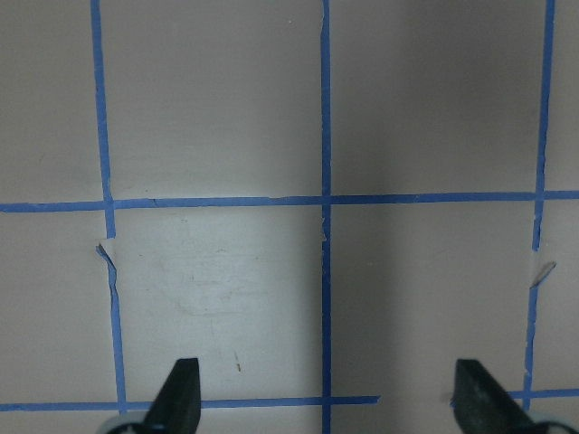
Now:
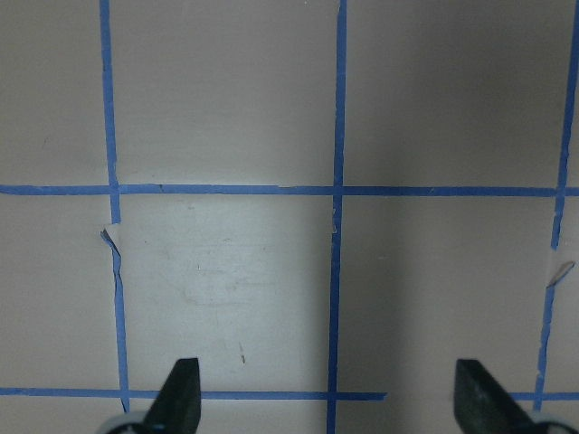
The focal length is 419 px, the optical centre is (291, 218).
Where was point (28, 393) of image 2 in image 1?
[26, 408]
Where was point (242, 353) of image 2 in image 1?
[237, 362]
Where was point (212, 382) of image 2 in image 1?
[208, 390]
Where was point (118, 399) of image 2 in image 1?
[117, 411]
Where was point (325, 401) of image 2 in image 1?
[320, 406]
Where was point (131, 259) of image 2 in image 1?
[127, 272]
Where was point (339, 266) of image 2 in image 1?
[330, 273]
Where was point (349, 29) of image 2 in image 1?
[332, 46]
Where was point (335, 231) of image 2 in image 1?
[324, 239]
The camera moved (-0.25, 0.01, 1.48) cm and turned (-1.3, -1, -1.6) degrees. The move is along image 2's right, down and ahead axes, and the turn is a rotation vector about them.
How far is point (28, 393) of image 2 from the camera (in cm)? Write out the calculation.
In image 1: (26, 408)
Lens distortion: small
Corrected for the turn = (26, 408) rotated by (1.3, 1, 1.6) degrees = (34, 387)
Parallax in x = 34 - 28 = 6 px, too small to triangulate
Estimated depth ≈ 48.9 cm
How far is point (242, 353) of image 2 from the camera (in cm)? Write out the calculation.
In image 1: (237, 362)
Lens distortion: small
Corrected for the turn = (237, 362) rotated by (1.3, 1, 1.6) degrees = (241, 350)
Parallax in y = 350 - 353 = -3 px, too small to triangulate
Estimated depth ≈ 48.1 cm
